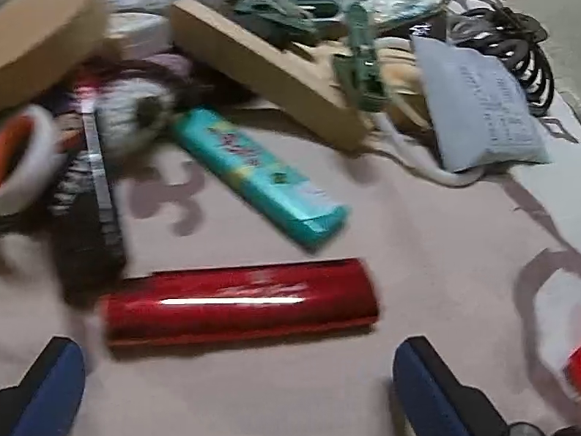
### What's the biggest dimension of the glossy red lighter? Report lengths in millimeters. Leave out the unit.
78

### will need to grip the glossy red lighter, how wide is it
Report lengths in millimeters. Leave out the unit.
21

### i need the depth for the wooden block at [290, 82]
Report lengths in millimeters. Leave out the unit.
176

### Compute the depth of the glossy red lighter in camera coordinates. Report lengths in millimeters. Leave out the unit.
122

